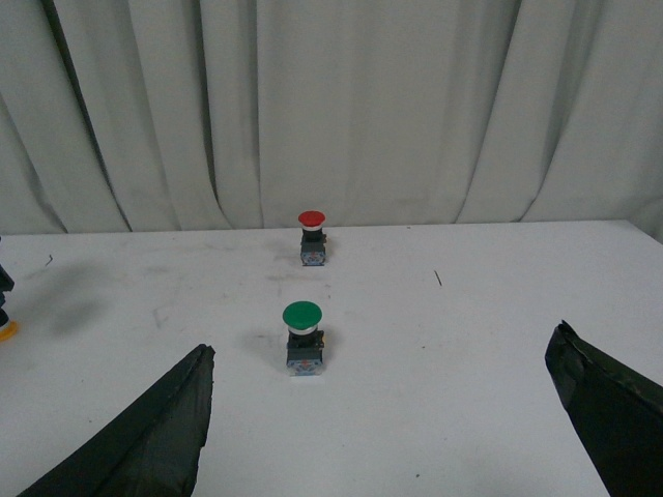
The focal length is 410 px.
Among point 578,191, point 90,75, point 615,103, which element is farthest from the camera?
point 578,191

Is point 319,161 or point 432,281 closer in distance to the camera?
point 432,281

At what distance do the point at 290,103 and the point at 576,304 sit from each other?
0.467 metres

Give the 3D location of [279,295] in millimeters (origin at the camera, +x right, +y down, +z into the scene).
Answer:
(-70, 56, 550)

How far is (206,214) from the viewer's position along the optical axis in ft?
2.233

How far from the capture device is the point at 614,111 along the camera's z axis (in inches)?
23.52

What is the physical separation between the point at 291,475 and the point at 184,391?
302mm

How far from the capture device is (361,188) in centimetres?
66.5

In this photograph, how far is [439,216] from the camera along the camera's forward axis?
2.313 ft

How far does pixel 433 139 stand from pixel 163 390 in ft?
1.974

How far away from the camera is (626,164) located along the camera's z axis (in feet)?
2.145

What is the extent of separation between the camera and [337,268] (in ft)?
1.982

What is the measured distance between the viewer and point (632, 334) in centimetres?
48.3

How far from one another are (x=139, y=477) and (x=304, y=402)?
35.3 cm

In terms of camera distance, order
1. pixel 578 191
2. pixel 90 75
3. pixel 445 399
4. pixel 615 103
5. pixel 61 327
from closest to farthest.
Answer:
pixel 445 399, pixel 61 327, pixel 90 75, pixel 615 103, pixel 578 191

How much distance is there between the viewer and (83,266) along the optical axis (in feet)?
2.010

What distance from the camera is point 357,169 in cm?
64.1

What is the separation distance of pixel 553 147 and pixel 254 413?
578 mm

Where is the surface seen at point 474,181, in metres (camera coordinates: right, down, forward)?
(0.228, -0.115, 0.658)

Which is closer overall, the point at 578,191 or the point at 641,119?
the point at 641,119

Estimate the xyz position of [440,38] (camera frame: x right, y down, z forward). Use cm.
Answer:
(14.3, -28.2, 53.8)

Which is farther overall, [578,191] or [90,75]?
[578,191]

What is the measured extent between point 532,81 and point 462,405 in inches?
17.73
